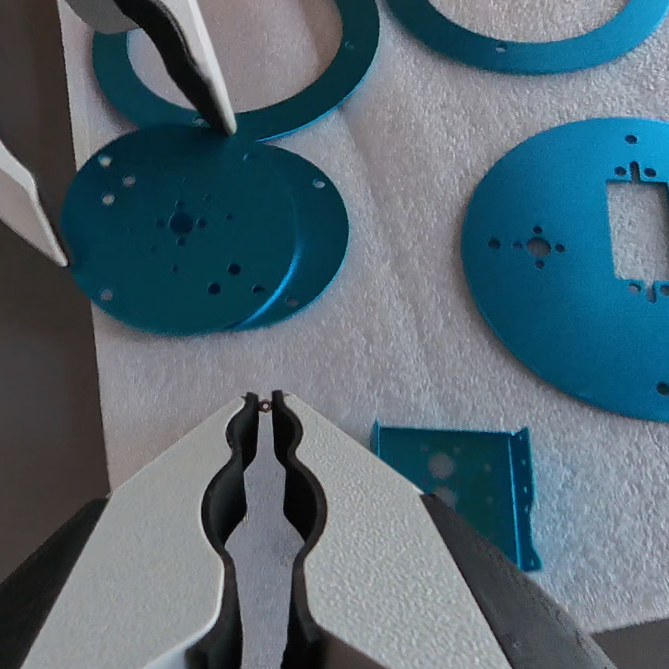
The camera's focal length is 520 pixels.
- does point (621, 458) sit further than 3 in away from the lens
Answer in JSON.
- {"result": true}
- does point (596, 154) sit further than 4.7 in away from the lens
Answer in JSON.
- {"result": true}
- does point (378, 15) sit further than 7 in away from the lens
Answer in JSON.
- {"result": true}
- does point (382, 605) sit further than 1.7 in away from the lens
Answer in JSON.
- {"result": true}
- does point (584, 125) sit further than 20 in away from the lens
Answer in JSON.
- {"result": false}
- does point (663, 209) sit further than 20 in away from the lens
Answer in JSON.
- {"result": false}
